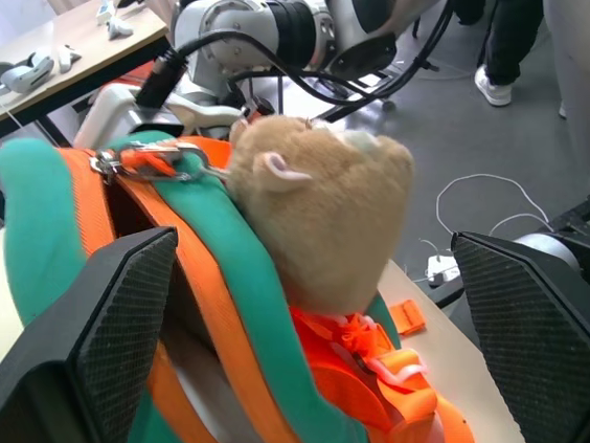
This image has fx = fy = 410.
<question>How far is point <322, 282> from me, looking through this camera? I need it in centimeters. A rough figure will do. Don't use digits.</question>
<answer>fifteen centimetres</answer>
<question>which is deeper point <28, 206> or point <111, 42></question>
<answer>point <111, 42></answer>
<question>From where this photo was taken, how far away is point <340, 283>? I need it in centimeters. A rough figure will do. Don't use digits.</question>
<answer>fifteen centimetres</answer>
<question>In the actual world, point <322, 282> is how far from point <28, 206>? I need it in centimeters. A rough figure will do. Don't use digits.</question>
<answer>ten centimetres</answer>
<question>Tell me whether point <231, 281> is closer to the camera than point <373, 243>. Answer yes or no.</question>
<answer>yes</answer>
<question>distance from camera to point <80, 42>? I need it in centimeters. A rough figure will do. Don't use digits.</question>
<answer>one hundred nine centimetres</answer>
